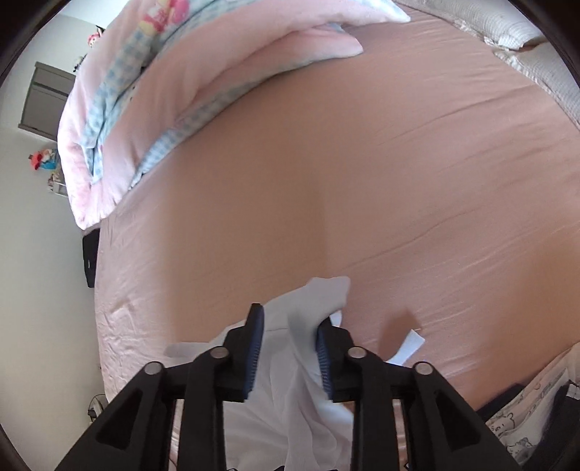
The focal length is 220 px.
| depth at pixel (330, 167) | 0.22 m. |
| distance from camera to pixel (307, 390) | 0.17 m. |
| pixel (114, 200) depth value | 0.46 m. |
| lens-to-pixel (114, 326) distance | 0.53 m. |
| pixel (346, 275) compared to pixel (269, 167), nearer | Pixel (346, 275). |
